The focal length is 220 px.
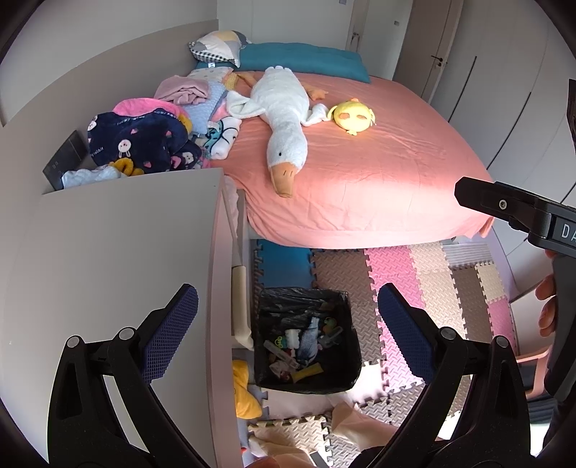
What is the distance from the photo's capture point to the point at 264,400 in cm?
69.4

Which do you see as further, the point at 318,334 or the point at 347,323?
the point at 318,334

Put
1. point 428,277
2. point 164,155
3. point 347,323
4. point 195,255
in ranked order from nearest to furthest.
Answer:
point 195,255 → point 164,155 → point 347,323 → point 428,277

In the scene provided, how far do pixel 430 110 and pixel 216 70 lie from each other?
160.3 centimetres

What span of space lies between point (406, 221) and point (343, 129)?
520 millimetres

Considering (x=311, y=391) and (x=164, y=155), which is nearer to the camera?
(x=164, y=155)

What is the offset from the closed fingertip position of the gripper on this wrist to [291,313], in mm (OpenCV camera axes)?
(11, 301, 719)

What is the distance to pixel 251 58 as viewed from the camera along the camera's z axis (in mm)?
1291

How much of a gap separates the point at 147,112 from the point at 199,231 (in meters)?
0.456

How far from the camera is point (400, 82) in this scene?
7.557 ft

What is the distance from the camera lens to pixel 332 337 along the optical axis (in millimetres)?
809

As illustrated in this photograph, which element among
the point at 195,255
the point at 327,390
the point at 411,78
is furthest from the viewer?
the point at 411,78

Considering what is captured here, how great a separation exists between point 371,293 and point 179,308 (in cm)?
103.3

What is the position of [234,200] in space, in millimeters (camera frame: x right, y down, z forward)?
(-164, -87, 656)

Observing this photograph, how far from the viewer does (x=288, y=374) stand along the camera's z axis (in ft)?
2.359

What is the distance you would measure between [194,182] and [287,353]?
74.8cm

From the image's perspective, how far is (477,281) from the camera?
1038 millimetres

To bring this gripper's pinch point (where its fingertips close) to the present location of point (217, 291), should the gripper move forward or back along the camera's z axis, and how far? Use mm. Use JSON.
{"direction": "forward", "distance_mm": 131}

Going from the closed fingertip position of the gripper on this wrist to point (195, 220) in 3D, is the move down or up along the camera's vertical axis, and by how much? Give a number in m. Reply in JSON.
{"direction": "up", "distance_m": 0.046}

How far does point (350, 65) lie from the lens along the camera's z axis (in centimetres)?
140.0

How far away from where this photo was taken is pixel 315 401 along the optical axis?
0.704m

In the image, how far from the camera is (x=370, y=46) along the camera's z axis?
105.70 inches

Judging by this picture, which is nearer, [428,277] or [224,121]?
[224,121]

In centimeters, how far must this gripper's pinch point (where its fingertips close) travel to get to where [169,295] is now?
15.1

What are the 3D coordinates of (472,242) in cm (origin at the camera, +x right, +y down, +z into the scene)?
(137.2, 9.9, 123.9)

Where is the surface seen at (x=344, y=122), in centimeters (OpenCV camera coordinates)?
(25.3, -48.7, 91.2)

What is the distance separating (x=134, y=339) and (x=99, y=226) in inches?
11.25
